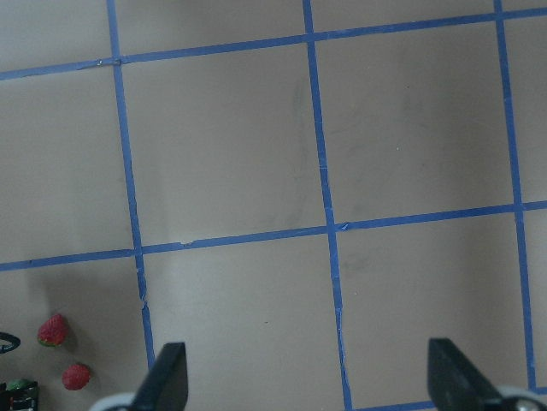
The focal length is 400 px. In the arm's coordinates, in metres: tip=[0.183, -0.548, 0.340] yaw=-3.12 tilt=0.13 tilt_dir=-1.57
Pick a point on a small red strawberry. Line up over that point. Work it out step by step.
Small red strawberry: pixel (52, 333)
Spot straight below the gripper: (287, 261)
Offset right in the picture ~ -0.284 m
Offset up in the picture ~ -0.079 m
Picture right, in the arm's axes = (cos(yaw), sin(yaw)) = (cos(-3.12), sin(-3.12)) = (-1.000, -0.022)
Picture up, in the arm's axes = (-sin(yaw), cos(yaw)) = (0.022, -1.000)
Move = offset right * picture right + offset up * picture up = -0.284 * (-1.000, -0.022) + (-0.079) * (0.022, -1.000) = (0.282, 0.085) m
Goal = tip + move = (0.183, -0.548) + (0.282, 0.085) = (0.465, -0.463) m
Length of the move = sqrt(0.282**2 + 0.085**2) = 0.295 m
Lined up already (within 0.02 m)? 0.295 >= 0.02, so no
